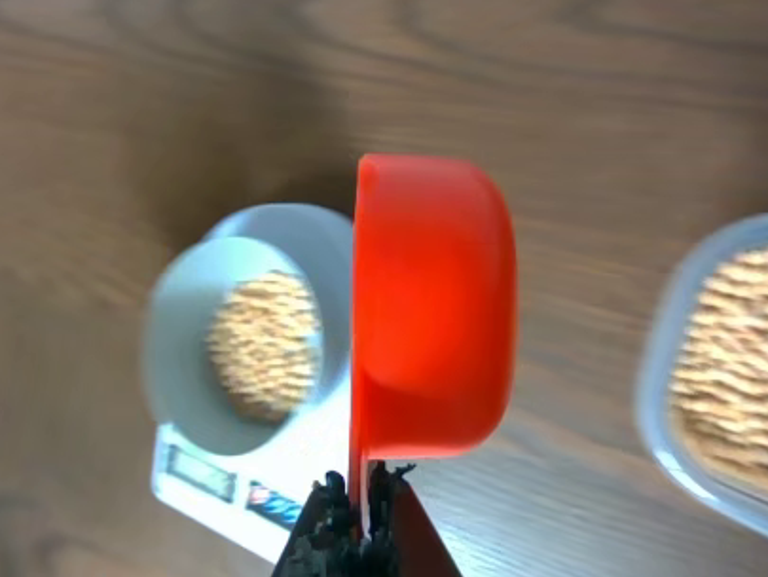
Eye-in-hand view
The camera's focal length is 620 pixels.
Input: To grasp the scoop seen at (435, 257), what opening width is needed?
Options: 28 mm | 43 mm
Output: 28 mm
Input: What's the depth of the scoop seen at (435, 257) in this frame?
Options: 104 mm | 157 mm
Output: 104 mm
Input: What's the overall length of the scoop seen at (435, 257)?
Options: 54 mm | 30 mm
Output: 54 mm
Input: How far is it from the scale seen at (241, 492) over to the bowl seen at (220, 262)?
Options: 70 mm | 152 mm
Output: 152 mm
